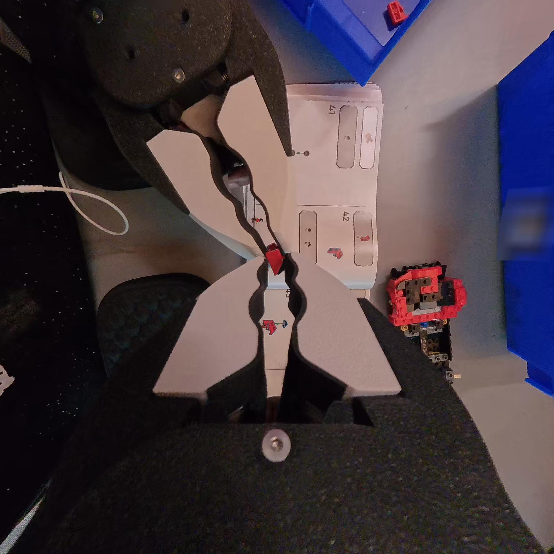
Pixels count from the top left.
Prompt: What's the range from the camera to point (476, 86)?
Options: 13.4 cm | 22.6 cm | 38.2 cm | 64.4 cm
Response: 22.6 cm

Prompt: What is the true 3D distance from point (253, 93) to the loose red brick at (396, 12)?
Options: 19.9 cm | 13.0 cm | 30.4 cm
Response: 19.9 cm

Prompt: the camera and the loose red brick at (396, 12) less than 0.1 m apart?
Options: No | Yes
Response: No

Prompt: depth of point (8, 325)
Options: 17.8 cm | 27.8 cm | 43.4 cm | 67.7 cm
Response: 17.8 cm

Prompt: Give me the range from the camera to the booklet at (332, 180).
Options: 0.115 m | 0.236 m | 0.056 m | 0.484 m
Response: 0.236 m

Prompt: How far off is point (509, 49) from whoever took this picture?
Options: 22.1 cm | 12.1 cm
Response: 22.1 cm

